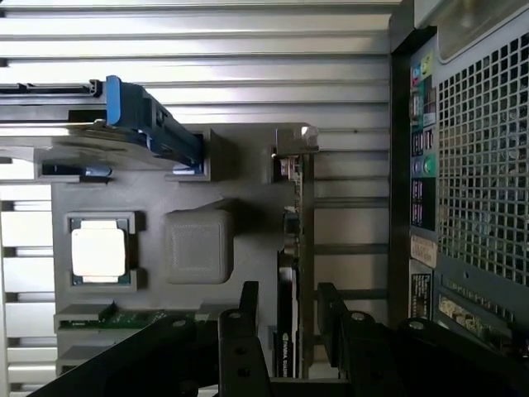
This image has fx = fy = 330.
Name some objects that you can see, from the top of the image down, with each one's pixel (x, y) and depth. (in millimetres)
blue plastic bracket: [130, 107], 111 mm
gray foam tray: [241, 165], 267 mm
green RAM module: [121, 319], 258 mm

